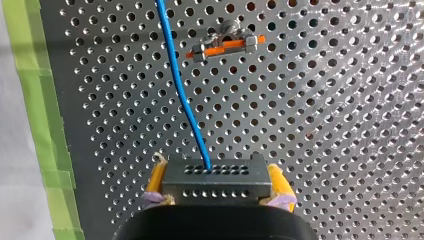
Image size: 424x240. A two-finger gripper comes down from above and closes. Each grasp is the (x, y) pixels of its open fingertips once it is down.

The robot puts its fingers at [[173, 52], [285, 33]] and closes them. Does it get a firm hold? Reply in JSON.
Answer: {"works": true}

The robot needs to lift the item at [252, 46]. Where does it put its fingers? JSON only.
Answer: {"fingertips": [[224, 17], [230, 68]]}

